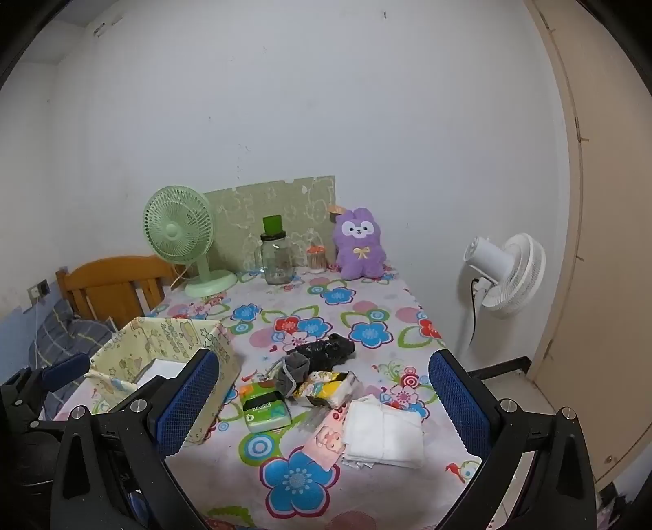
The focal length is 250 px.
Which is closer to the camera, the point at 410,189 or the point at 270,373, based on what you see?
the point at 270,373

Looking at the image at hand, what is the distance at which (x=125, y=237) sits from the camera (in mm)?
778

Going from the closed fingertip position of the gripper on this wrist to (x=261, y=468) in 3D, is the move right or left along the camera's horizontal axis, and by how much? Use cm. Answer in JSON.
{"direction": "left", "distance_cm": 7.1}

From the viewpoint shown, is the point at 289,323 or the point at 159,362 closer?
the point at 159,362

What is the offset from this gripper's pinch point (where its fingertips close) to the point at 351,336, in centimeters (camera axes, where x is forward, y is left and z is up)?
(31.9, -4.9, -6.8)

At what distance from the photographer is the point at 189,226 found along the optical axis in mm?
562

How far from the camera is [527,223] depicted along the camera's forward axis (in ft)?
2.50

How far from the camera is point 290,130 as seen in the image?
2.207 feet

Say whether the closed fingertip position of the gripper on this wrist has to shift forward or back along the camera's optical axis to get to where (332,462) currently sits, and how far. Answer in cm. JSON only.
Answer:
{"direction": "forward", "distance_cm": 9.1}

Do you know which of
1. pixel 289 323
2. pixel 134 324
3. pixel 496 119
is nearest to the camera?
pixel 134 324

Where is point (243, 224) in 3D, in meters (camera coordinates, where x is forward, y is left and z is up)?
(0.787, 0.266, 0.180)

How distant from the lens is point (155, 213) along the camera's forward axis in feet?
1.75

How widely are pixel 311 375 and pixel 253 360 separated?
12.7 centimetres

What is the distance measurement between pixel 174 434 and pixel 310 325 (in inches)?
17.09

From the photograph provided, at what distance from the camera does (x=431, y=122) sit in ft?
2.13

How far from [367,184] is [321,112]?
0.902 ft

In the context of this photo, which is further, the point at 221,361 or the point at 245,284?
the point at 245,284

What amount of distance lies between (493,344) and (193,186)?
1.44m

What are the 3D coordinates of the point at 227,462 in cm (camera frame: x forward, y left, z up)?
(22.1, 11.4, -21.5)

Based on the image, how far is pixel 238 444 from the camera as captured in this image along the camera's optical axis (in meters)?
0.25

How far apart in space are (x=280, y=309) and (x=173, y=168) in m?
0.63

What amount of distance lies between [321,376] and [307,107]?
735mm

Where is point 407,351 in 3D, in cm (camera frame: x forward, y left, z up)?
(39.2, -14.0, -12.0)

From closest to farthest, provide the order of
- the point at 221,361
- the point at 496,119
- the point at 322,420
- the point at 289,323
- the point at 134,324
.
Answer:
the point at 322,420 → the point at 221,361 → the point at 134,324 → the point at 289,323 → the point at 496,119

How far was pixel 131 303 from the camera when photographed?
2.823ft

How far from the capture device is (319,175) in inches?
28.76

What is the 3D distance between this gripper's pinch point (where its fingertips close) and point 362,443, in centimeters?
15.6
